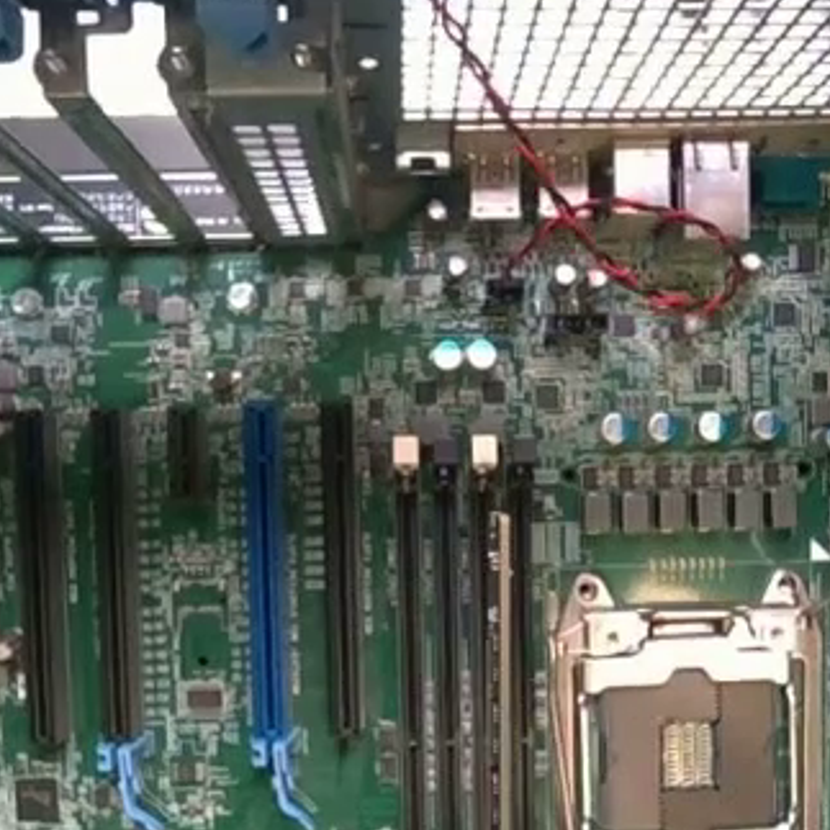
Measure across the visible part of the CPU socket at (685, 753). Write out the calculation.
Real size: about 7.7 cm
Edges: (553, 755), (820, 752)
Size in the image = sqrt((820 - 553)^2 + (755 - 752)^2) = 267 px
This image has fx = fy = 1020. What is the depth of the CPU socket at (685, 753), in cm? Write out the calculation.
Distance from the camera = focal length * real size / size in the image = 1020 * 7.7 / 267 = 29.4 cm
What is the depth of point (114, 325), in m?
0.277
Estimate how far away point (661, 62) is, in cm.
20.7
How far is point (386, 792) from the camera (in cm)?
28.5
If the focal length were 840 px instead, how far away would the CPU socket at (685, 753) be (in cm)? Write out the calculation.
Distance from the camera = focal length * real size / size in the image = 840 * 7.7 / 267 = 24.2 cm
